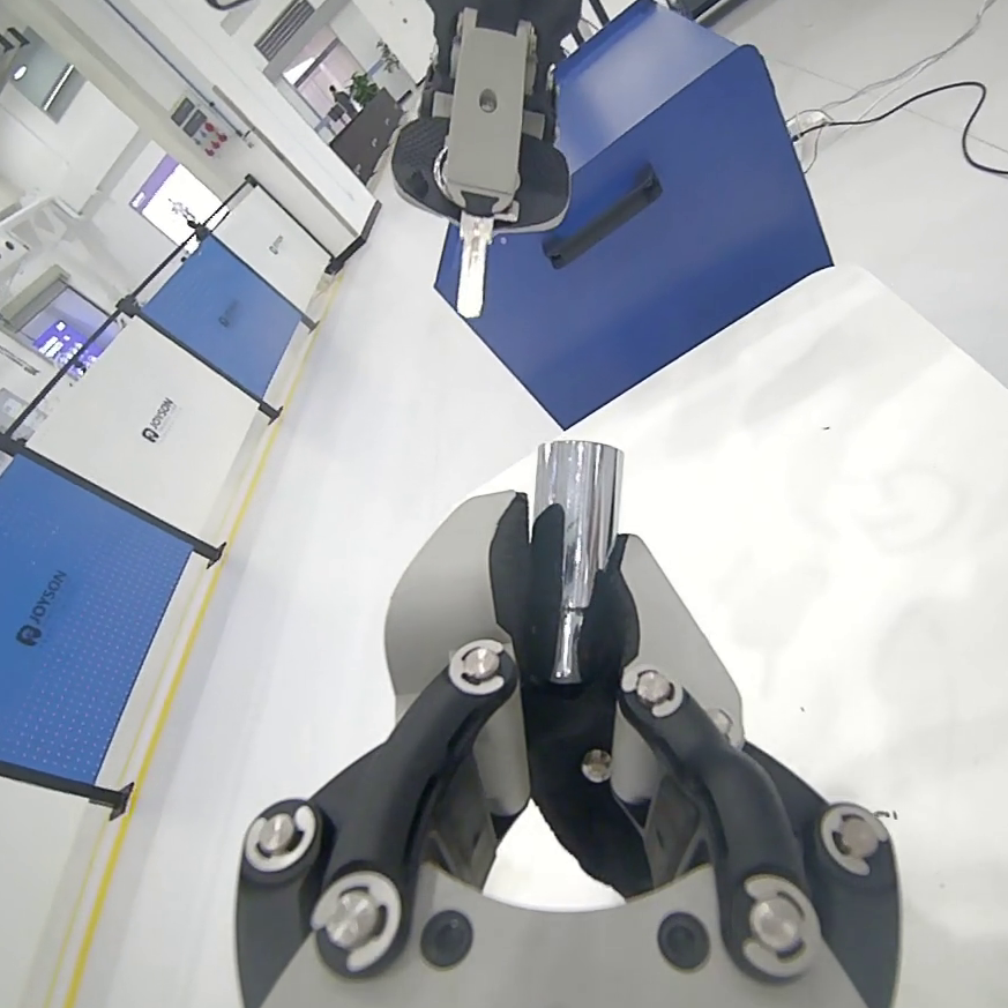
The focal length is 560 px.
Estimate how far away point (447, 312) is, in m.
3.10
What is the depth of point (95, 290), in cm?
449.3
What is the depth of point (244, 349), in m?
4.28
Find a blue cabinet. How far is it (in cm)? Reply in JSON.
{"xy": [673, 222], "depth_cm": 60.3}
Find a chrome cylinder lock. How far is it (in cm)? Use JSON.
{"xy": [580, 538], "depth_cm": 11.6}
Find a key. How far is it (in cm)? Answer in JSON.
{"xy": [471, 267], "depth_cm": 17.6}
